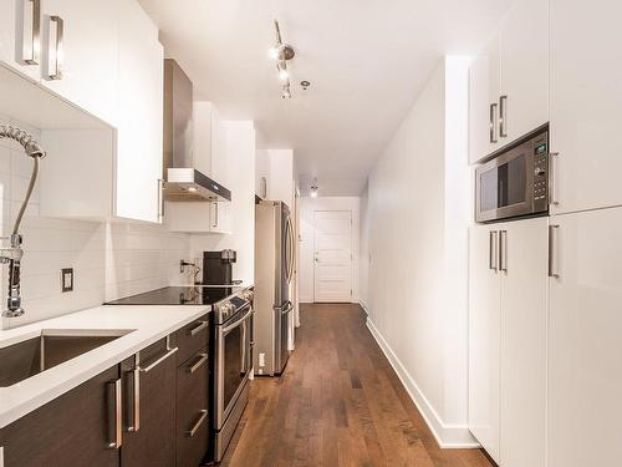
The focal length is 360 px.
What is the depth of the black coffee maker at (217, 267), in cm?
300.8
